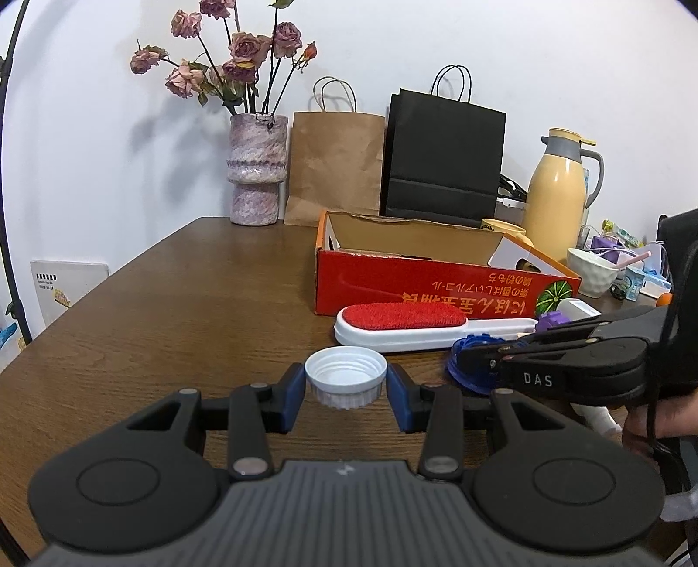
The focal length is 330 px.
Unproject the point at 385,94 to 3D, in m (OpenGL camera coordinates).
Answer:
(0.090, 0.459, -0.659)

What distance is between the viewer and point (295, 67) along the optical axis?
584mm

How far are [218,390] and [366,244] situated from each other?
370 mm

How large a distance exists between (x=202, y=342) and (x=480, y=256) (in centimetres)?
47.6

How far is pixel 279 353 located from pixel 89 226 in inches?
34.93

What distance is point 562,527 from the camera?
35 millimetres

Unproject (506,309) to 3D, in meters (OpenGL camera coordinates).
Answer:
(0.182, -0.021, -0.341)

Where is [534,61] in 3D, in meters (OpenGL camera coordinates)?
(0.509, 0.624, -0.610)

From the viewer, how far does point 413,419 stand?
0.098m

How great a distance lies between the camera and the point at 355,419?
0.208 meters

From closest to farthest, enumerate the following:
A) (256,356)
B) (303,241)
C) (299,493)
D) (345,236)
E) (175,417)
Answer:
(299,493), (175,417), (256,356), (345,236), (303,241)

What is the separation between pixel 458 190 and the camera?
0.650 m

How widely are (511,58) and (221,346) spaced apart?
921 millimetres

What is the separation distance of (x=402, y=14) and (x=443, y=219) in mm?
531

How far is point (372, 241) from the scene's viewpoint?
53.1 centimetres

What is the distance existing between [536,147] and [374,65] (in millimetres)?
475

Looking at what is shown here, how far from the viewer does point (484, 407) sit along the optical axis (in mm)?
94

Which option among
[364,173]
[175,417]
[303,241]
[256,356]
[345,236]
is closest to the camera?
[175,417]

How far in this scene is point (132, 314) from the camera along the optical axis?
29.0 centimetres

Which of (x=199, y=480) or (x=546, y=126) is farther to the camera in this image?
(x=546, y=126)

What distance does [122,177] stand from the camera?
693 mm

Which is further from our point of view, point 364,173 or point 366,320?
point 364,173

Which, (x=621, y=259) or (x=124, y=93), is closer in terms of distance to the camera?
(x=621, y=259)
